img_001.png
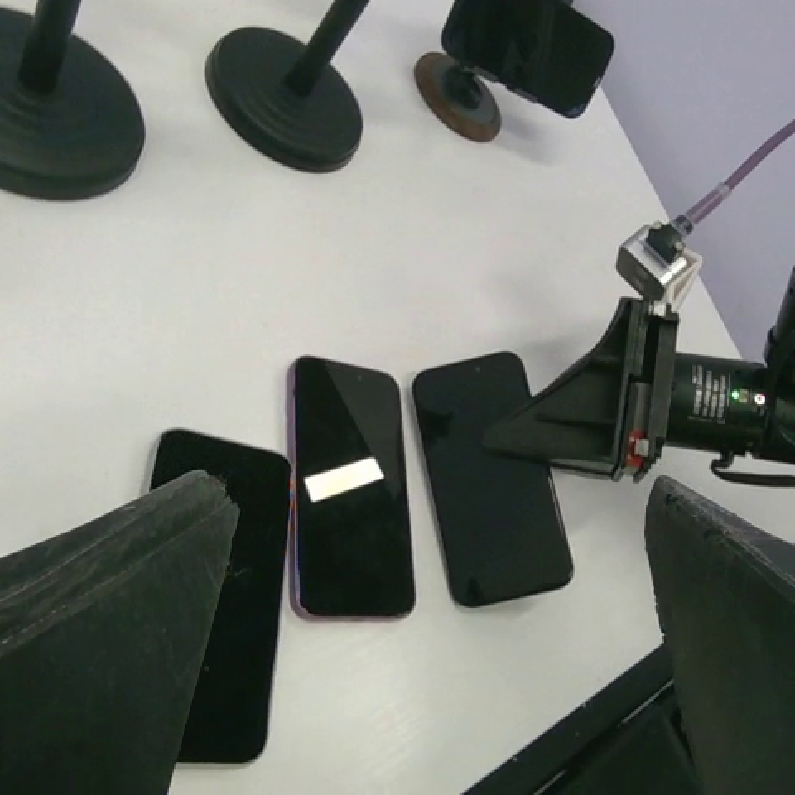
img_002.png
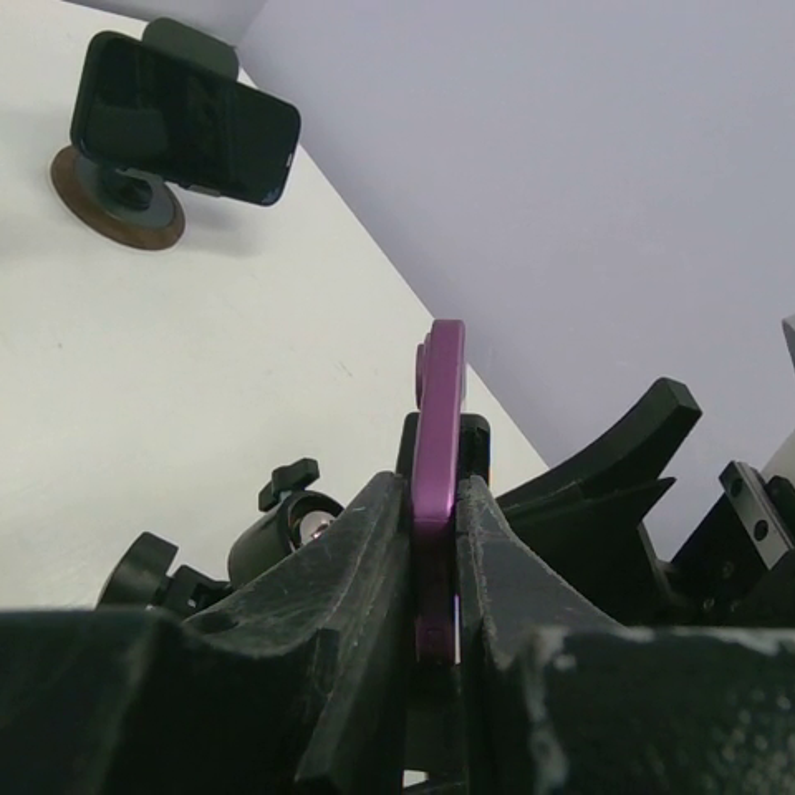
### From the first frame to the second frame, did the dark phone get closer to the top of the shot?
yes

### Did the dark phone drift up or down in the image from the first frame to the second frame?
up

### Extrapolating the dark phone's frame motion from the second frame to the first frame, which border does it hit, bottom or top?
bottom

